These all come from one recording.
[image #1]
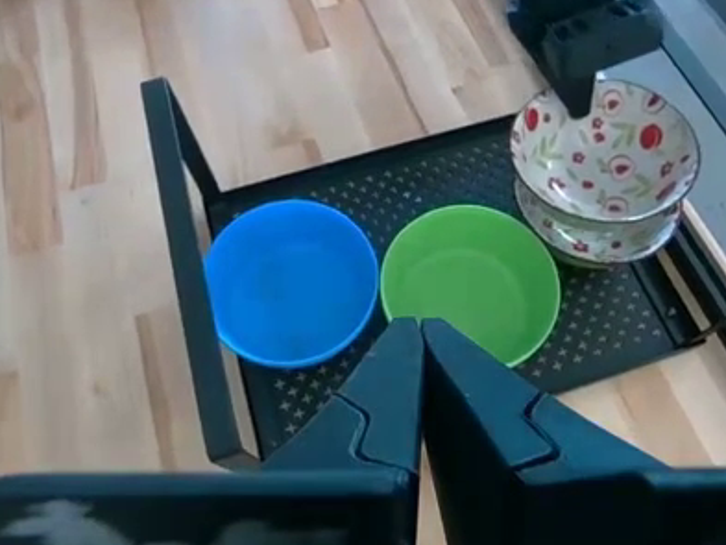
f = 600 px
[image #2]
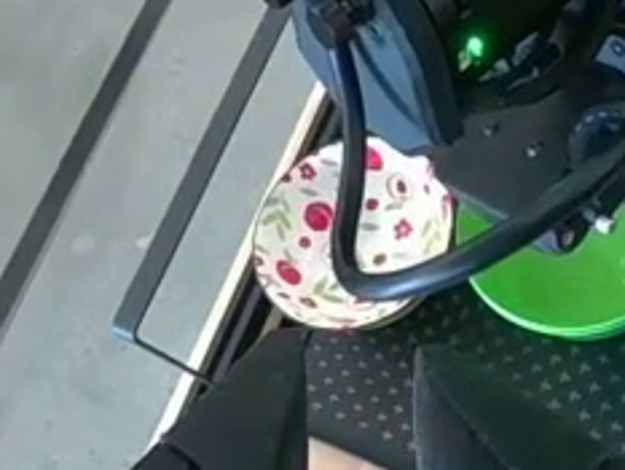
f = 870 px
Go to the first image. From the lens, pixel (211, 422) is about 0.271 meters away.
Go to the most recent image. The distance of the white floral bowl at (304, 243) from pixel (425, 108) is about 0.322 meters.
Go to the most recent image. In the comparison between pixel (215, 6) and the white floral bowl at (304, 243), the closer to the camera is the white floral bowl at (304, 243).
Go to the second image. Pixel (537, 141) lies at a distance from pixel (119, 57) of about 1.856 meters.
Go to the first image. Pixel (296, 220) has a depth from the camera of 0.434 meters.
